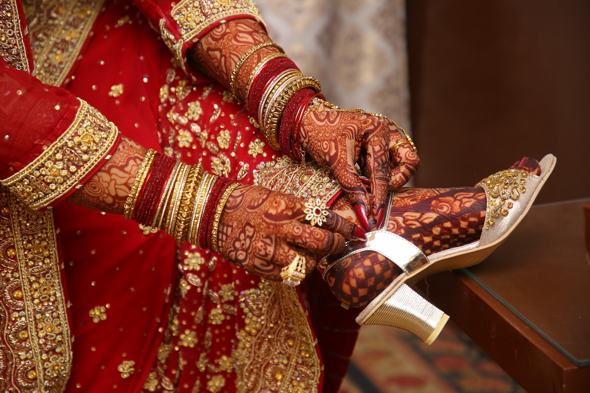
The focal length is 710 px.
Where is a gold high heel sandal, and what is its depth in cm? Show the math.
Location: (421, 265)
Opposite edges: (357, 322), (555, 161)
Apparent span = sqrt((555 - 357)**2 + (322 - 161)**2) = 255 px
Physical span ~ 22.6 cm
Distance from the camera = focal length * physical span / apparent span = 710 * 22.6 / 255 = 62.9 cm
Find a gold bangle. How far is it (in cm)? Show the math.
Location: (187, 203)
Opposite edges: (177, 243), (199, 162)
Apparent span = sqrt((199 - 177)**2 + (243 - 162)**2) = 84 px
Physical span ~ 7.1 cm
Distance from the camera = focal length * physical span / apparent span = 710 * 7.1 / 84 = 60.0 cm
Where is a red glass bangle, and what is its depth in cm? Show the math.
Location: (153, 188)
Opposite edges: (140, 223), (166, 155)
Apparent span = sqrt((166 - 140)**2 + (223 - 155)**2) = 73 px
Physical span ~ 6.1 cm
Distance from the camera = focal length * physical span / apparent span = 710 * 6.1 / 73 = 59.3 cm
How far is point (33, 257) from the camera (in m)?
0.634
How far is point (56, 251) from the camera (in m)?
0.643
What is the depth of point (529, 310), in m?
0.640
